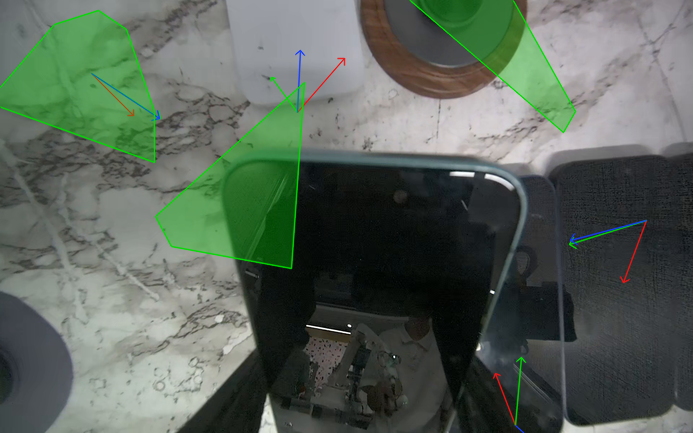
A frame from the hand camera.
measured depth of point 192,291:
13 centimeters
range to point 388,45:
13 centimeters
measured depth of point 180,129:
13 centimeters
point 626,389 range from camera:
14 centimeters
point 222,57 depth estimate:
13 centimeters
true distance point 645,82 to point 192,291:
29 centimeters
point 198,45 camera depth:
13 centimeters
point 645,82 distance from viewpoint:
15 centimeters
